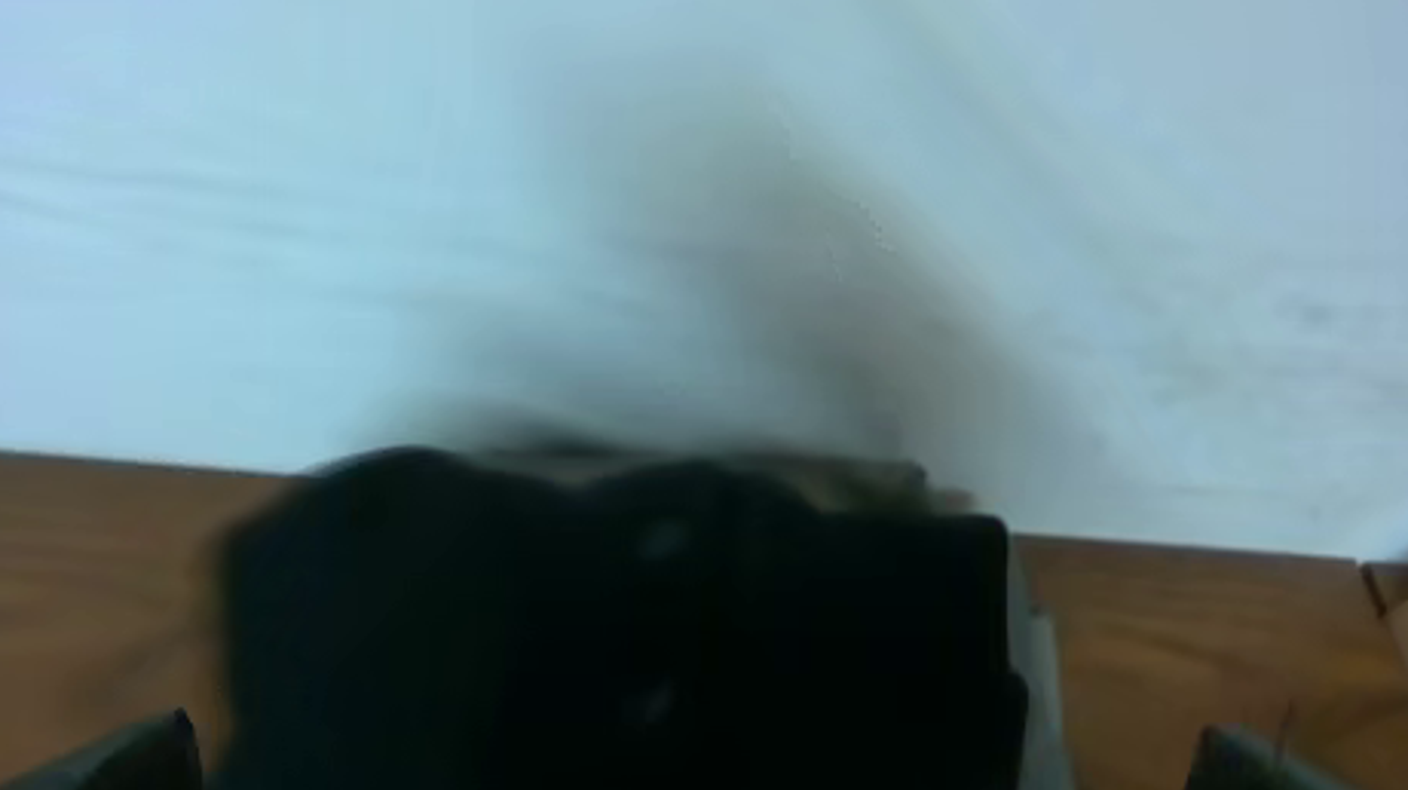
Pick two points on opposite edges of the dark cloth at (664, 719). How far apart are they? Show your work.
Actual size ~ 19.6 cm
Edge pixels: (236, 721), (1022, 718)
Size in pixels = sqrt((1022 - 236)**2 + (721 - 718)**2) = 786 px
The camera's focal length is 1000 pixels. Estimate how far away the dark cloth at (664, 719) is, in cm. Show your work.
Depth = focal length * actual size / size in pixels = 1000 * 19.6 / 786 = 24.9 cm
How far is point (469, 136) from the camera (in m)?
0.26
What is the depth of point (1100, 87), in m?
0.25
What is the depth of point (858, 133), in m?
0.26
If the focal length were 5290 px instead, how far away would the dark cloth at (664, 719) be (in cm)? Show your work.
Depth = focal length * actual size / size in pixels = 5290 * 19.6 / 786 = 131.9 cm
